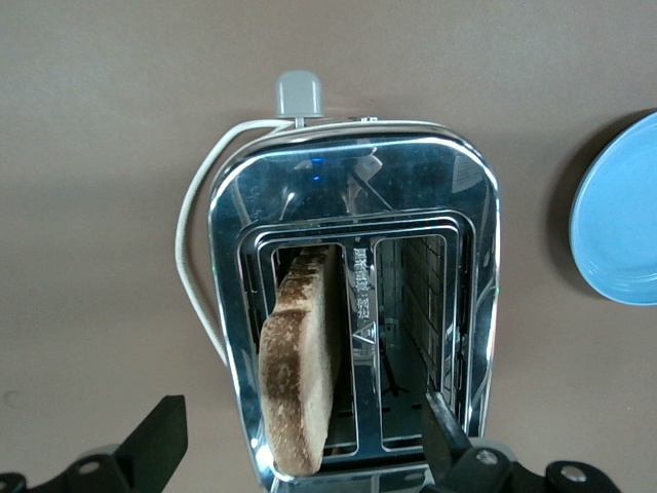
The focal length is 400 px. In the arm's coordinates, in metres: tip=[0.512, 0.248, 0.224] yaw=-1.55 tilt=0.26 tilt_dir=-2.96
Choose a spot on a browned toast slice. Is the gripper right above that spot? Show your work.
Browned toast slice: pixel (302, 358)
Spot straight below the gripper: (307, 382)
Gap right in the image ≈ -0.002 m
Gap up in the image ≈ 0.009 m
Image right, in the arm's axes = (cos(yaw), sin(yaw)) = (cos(-1.55), sin(-1.55)) = (0.021, -1.000)
Image up, in the arm's axes = (-sin(yaw), cos(yaw)) = (1.000, 0.021)
Move = gap right × image right + gap up × image up = -0.002 × (0.021, -1.000) + 0.009 × (1.000, 0.021) = (0.009, 0.002) m
Goal = tip + move = (0.512, 0.248) + (0.009, 0.002) = (0.521, 0.250) m
Length of the move = √(0.009² + 0.002²) = 0.009 m
Lined up (within 0.02 m)? 0.009 < 0.02, so yes
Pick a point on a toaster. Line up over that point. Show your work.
Toaster: pixel (340, 176)
Spot straight below the gripper: (307, 382)
Gap right in the image ≈ 0.019 m
Gap up in the image ≈ 0.084 m
Image right, in the arm's axes = (cos(yaw), sin(yaw)) = (cos(-1.55), sin(-1.55)) = (0.021, -1.000)
Image up, in the arm's axes = (-sin(yaw), cos(yaw)) = (1.000, 0.021)
Move = gap right × image right + gap up × image up = 0.019 × (0.021, -1.000) + 0.084 × (1.000, 0.021) = (0.084, -0.017) m
Goal = tip + move = (0.512, 0.248) + (0.084, -0.017) = (0.596, 0.231) m
Length of the move = √(0.084² + (-0.017)²) = 0.086 m
Lined up before moving (within 0.02 m)? 0.086 ≥ 0.02, so no
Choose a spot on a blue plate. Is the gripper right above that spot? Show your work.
Blue plate: pixel (617, 230)
Spot straight below the gripper: (307, 382)
Gap right in the image ≈ 0.308 m
Gap up in the image ≈ -0.007 m (measured in the arm's xy plane; from this camera angle, the point appears above the landing spot)
Image right, in the arm's axes = (cos(yaw), sin(yaw)) = (cos(-1.55), sin(-1.55)) = (0.021, -1.000)
Image up, in the arm's axes = (-sin(yaw), cos(yaw)) = (1.000, 0.021)
Move = gap right × image right + gap up × image up = 0.308 × (0.021, -1.000) + (-0.007) × (1.000, 0.021) = (-0.001, -0.308) m
Goal = tip + move = (0.512, 0.248) + (-0.001, -0.308) = (0.511, -0.060) m
Length of the move = √((-0.001)² + (-0.308)²) = 0.308 m
Lined up (within 0.02 m)? 0.308 ≥ 0.02, so no
